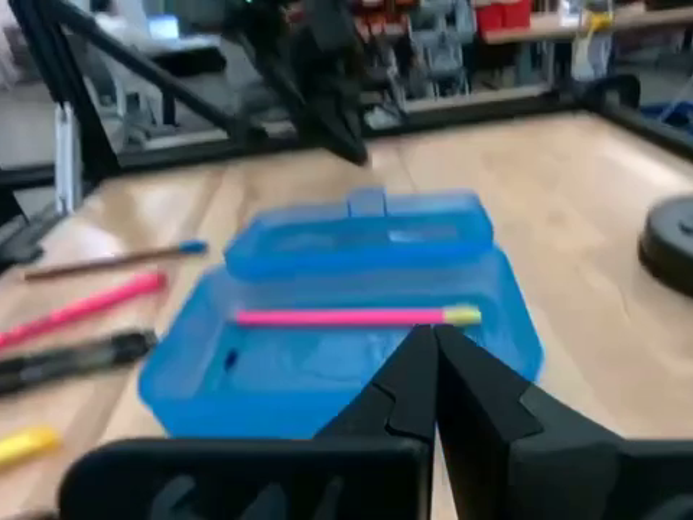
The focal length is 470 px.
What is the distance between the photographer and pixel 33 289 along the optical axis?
44.6cm

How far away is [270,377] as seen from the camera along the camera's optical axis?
0.30 m

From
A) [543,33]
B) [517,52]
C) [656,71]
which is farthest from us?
[656,71]

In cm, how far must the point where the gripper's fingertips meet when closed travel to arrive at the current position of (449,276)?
25.8

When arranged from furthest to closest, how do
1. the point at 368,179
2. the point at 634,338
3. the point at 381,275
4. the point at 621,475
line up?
the point at 368,179, the point at 381,275, the point at 634,338, the point at 621,475

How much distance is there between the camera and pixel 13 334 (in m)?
0.38

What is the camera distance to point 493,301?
1.082 ft

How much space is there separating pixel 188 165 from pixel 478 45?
179.3 cm

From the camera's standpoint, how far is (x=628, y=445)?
0.03m

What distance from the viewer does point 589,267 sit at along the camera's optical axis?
0.35 metres

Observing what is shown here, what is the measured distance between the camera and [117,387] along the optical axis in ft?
1.03

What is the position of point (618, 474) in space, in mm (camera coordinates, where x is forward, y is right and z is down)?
(34, 20, 16)

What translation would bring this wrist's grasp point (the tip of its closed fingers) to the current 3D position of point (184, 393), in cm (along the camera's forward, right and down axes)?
(18.3, -11.6, 6.1)

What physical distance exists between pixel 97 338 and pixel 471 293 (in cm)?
26.9

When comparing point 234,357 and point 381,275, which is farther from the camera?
point 381,275

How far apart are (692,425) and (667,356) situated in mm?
51

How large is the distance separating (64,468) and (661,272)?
1.291ft

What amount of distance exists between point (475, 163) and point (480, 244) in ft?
0.76

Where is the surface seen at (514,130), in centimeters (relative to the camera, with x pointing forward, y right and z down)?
(64.0, 23.3, -17.9)

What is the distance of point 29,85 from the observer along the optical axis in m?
4.43

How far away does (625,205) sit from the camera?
1.383ft

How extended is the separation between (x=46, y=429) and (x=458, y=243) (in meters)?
0.29

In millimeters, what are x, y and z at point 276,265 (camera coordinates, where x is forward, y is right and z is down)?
(367, -53, 4)

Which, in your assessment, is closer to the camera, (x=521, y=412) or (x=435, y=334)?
(x=521, y=412)

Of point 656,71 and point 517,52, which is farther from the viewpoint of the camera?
point 656,71

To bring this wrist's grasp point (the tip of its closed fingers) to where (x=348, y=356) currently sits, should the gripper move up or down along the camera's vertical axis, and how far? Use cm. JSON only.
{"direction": "down", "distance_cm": 4.2}

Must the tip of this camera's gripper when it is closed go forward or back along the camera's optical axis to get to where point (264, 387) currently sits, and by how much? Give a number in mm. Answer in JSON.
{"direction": "forward", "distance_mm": 184}
